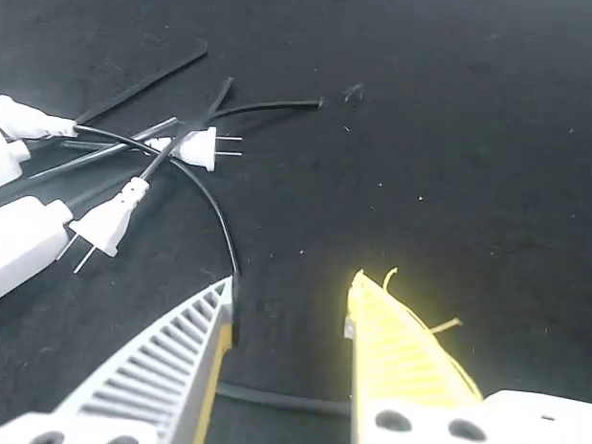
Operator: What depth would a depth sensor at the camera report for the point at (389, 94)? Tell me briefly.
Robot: The camera is 288 mm from the point at (389, 94).
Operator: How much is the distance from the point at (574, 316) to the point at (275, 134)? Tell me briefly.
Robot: approx 180 mm
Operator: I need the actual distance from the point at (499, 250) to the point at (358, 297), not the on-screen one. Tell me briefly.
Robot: Roughly 142 mm in a straight line.
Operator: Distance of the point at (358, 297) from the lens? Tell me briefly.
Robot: It's 118 mm away.
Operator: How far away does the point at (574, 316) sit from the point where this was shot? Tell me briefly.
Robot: I'd estimate 212 mm.
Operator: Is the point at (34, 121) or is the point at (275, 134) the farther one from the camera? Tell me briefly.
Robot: The point at (275, 134) lies farther out.
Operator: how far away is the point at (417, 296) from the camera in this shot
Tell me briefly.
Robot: It's 211 mm away.
